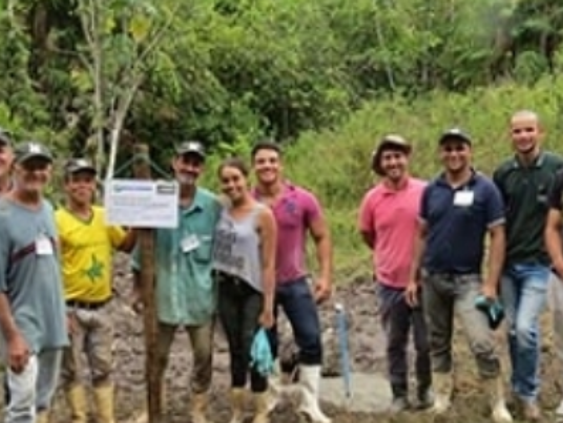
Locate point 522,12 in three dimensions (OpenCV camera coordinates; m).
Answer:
(3.70, -3.06, 19.08)

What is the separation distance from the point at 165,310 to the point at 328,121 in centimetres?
1112

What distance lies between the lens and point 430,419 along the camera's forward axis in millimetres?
6395

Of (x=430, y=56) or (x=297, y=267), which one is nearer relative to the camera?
(x=297, y=267)

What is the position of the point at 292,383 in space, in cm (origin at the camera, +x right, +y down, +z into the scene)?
(6, 97, 700)

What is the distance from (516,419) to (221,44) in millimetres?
9920

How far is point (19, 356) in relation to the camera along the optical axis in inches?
199

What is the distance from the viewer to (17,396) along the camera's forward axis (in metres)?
5.15

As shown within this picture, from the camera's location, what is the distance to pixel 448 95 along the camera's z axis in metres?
17.4

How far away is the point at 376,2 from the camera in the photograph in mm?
22000

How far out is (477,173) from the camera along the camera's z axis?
248 inches

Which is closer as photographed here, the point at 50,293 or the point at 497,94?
the point at 50,293

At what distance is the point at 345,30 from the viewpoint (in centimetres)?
2158

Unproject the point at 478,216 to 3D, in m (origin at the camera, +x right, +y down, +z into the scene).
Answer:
(0.98, 0.02, 6.17)

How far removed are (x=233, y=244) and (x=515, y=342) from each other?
4.96 feet

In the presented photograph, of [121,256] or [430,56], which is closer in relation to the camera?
[121,256]

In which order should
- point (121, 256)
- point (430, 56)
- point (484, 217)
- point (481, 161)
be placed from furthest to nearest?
point (430, 56) → point (481, 161) → point (121, 256) → point (484, 217)

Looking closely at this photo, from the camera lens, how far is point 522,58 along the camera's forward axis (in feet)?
60.3

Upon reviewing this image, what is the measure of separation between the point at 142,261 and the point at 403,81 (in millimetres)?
15286

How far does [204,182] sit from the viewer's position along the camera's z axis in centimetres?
1287

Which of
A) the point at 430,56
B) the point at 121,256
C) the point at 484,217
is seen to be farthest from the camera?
the point at 430,56

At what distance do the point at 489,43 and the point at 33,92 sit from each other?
868 cm

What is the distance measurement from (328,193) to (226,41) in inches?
113
